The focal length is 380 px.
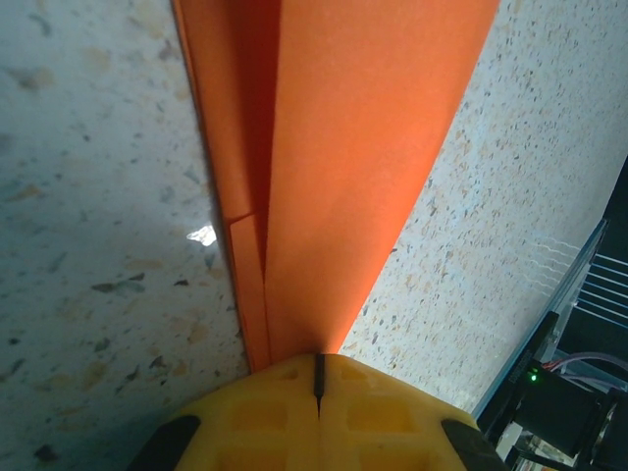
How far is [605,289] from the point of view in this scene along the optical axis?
0.603 meters

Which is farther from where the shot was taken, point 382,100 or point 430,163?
point 430,163

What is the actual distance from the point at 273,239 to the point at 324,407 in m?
0.030

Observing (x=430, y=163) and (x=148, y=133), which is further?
(x=430, y=163)

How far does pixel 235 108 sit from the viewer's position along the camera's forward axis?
2.05 inches

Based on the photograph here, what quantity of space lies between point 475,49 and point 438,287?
0.283ft

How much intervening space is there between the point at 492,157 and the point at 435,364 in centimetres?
9.7

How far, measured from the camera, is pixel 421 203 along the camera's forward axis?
0.108 metres

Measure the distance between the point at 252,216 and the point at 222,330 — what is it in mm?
23

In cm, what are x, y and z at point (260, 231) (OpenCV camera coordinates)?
(-0.9, -0.1, 6.3)

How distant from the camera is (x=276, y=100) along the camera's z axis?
55mm

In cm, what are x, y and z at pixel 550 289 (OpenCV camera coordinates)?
(23.6, 5.5, 37.7)

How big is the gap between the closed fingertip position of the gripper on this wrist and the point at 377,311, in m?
0.028

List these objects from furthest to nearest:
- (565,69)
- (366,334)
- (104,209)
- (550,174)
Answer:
(550,174)
(565,69)
(366,334)
(104,209)

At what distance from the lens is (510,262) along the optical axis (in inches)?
8.33

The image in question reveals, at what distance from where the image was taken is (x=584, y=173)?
0.281 metres

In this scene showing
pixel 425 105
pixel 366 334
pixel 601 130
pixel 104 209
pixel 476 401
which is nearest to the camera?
pixel 104 209

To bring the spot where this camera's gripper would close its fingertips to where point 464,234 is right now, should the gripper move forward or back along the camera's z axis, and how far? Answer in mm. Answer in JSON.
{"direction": "forward", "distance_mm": 49}

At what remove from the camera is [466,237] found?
146mm

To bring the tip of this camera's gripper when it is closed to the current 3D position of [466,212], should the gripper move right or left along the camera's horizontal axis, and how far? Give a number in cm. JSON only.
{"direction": "right", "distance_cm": 5.3}

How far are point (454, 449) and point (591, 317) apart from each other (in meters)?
0.746

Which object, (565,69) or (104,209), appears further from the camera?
(565,69)

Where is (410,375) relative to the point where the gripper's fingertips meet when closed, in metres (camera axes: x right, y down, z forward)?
(0.038, 0.023, 0.063)

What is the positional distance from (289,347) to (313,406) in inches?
0.69

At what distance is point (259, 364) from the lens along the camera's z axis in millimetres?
78

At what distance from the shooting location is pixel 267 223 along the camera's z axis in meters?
0.063

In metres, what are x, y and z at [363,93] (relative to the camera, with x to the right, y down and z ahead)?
(0.008, -0.023, 0.063)
